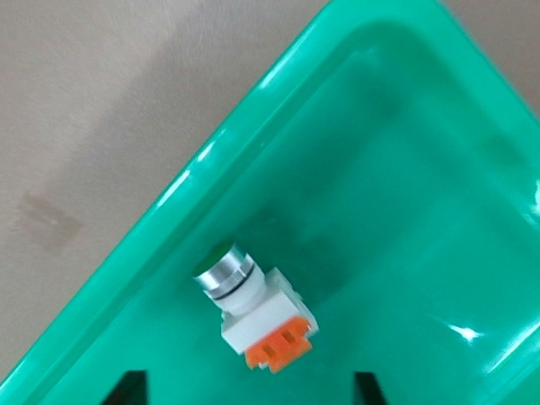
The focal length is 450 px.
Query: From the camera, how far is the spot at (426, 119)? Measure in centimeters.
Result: 20.9 cm
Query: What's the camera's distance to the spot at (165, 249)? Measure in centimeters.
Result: 19.9 cm
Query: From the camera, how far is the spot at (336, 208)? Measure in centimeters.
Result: 21.8 cm
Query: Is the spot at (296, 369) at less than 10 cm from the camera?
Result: No
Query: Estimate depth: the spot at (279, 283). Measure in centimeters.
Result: 20.2 cm
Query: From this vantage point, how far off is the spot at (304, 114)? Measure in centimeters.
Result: 19.8 cm
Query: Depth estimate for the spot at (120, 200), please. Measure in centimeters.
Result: 21.0 cm
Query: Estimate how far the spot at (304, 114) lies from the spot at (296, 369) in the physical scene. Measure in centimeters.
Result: 13.6 cm
